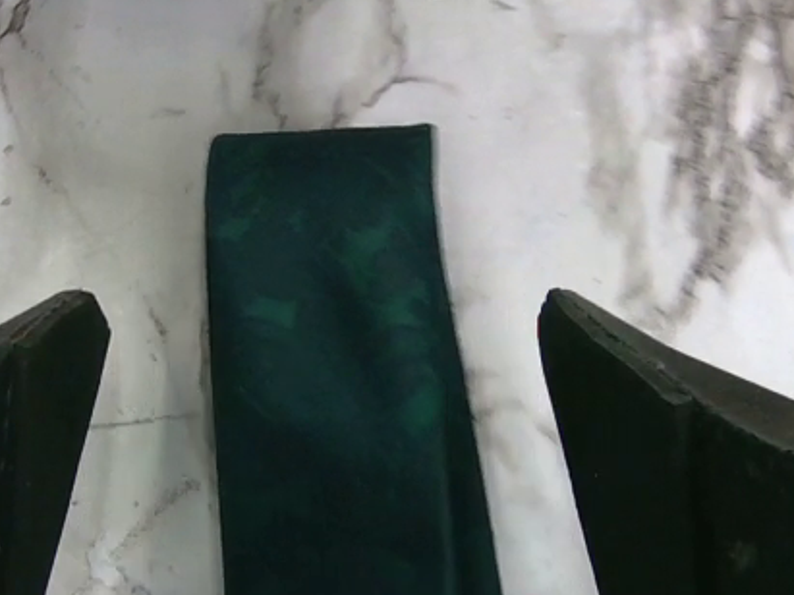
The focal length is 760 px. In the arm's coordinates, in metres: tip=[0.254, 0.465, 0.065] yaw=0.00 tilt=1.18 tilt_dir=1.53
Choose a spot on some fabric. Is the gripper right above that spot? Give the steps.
Fabric: at (354, 524)
Spot straight below the gripper: (316, 312)
Offset right in the image ~ 0.008 m
Offset up in the image ~ -0.040 m
Image right, in the arm's axes = (cos(yaw), sin(yaw)) = (cos(0.00), sin(0.00)) = (1.000, 0.000)
Image up, in the arm's axes = (-sin(yaw), cos(yaw)) = (0.000, 1.000)
Move = offset right * image right + offset up * image up = 0.008 * (1.000, 0.000) + (-0.040) * (0.000, 1.000) = (0.008, -0.040) m
Target = tip + move = (0.254, 0.465) + (0.008, -0.040) = (0.262, 0.425) m
Distance to move = sqrt(0.008**2 + (-0.040)**2) = 0.041 m
Lined up (within 0.02 m)? 0.041 >= 0.02, so no
